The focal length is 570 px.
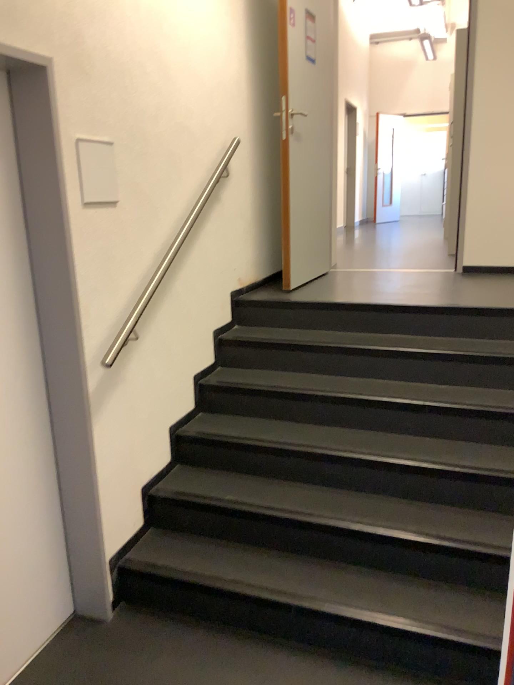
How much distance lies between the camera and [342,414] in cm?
269

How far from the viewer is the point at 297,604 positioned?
2.06 m

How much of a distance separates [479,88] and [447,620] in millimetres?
3202

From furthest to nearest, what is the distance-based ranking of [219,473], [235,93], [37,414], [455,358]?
[235,93]
[455,358]
[219,473]
[37,414]

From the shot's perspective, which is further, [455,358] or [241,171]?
[241,171]

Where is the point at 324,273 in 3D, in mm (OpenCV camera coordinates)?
(446, -407, 3742)

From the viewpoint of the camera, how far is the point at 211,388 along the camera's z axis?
291cm

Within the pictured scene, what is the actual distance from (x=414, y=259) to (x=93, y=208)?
288cm

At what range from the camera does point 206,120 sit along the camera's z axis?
288 centimetres

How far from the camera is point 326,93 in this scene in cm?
356

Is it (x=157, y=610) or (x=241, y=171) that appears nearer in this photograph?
(x=157, y=610)

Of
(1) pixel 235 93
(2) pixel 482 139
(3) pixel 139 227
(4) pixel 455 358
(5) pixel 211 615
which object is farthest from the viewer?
(2) pixel 482 139

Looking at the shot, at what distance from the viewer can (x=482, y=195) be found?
383cm

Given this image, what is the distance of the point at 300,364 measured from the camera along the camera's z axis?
2.94 meters

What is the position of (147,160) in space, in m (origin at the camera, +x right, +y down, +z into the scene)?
(-0.45, -0.72, 2.37)

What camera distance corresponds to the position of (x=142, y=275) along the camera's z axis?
238 cm

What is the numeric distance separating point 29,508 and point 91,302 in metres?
0.76

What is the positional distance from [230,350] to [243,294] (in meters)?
0.49

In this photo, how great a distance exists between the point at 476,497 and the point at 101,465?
1.47 meters

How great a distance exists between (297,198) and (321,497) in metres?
1.90

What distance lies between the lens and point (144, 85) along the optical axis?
90.4 inches

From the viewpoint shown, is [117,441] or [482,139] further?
[482,139]

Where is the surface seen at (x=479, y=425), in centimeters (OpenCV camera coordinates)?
(97, 39, 247)
